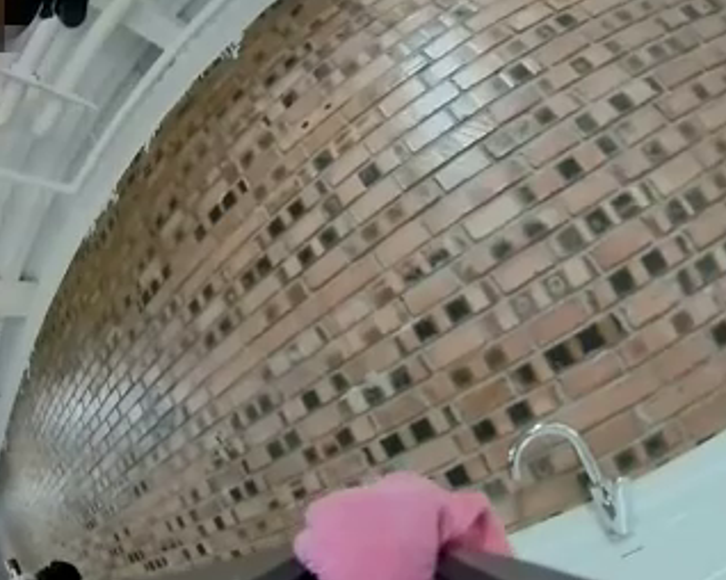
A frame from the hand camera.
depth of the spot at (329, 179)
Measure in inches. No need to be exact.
33 in
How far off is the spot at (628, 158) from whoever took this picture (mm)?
580 mm
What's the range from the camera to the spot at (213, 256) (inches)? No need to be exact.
38 in
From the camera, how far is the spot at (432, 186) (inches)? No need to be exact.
29 in
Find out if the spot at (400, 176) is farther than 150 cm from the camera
No
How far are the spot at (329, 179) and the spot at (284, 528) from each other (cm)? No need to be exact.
93 cm
